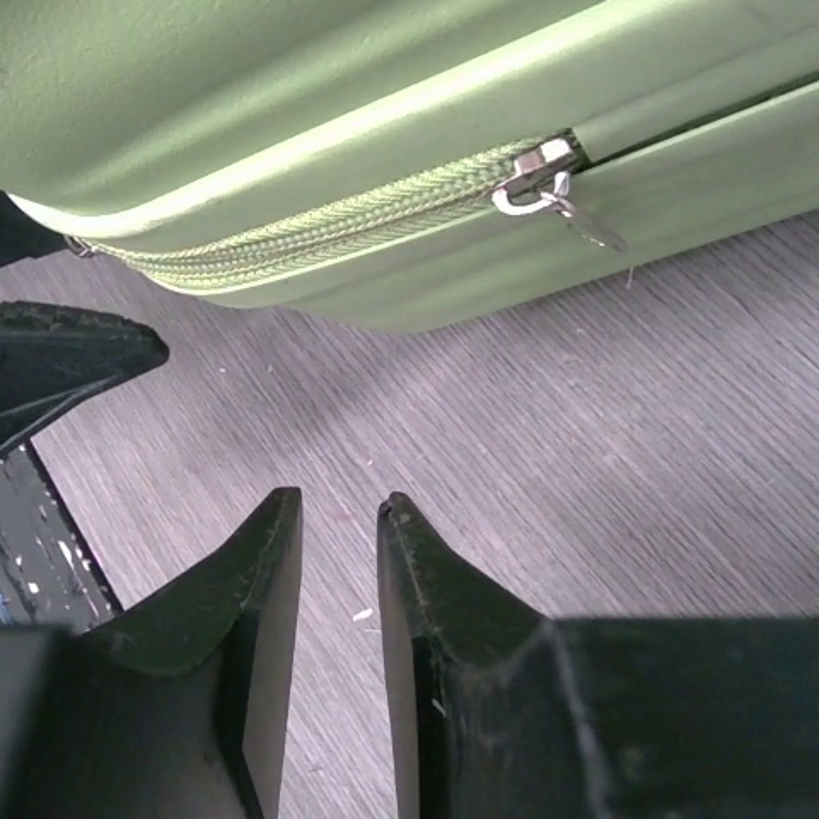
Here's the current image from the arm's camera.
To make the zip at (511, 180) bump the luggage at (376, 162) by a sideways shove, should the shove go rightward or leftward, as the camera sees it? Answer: Leftward.
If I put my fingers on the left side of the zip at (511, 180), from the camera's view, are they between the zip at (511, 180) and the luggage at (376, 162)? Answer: Yes.
